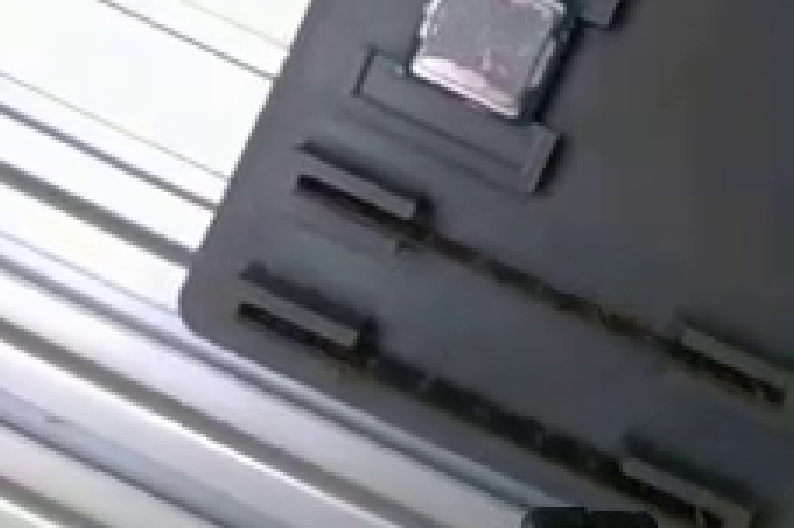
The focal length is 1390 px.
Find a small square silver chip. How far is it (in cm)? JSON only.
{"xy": [494, 33], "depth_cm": 35.7}
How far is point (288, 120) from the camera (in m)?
0.368
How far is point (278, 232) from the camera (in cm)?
36.8
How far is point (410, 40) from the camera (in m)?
0.362
